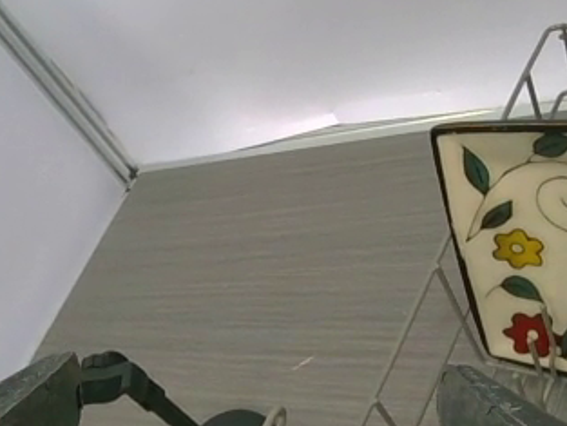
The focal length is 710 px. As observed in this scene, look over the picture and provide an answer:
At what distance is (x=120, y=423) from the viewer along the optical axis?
0.76m

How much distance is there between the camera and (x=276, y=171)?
0.95 meters

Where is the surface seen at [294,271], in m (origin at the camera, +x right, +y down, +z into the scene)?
(0.012, 0.066, 0.802)

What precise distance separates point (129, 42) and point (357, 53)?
0.32 meters

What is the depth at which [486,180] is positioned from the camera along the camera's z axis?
45.1 centimetres

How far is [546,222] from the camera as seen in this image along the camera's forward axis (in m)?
0.45

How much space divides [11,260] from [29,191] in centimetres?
10.5

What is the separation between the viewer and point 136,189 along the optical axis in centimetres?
109.6

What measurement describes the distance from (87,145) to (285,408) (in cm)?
63.5

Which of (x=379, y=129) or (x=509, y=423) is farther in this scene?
(x=379, y=129)

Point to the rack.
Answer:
(278, 423)

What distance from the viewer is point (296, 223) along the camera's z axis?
859 mm

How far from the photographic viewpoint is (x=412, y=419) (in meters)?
0.60

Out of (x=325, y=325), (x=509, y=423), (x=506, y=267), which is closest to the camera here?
(x=509, y=423)

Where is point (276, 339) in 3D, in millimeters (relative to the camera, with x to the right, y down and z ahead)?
(-8, 134, 741)

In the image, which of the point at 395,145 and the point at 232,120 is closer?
the point at 395,145

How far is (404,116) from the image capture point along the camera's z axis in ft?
3.03

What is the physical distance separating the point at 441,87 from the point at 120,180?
558 mm
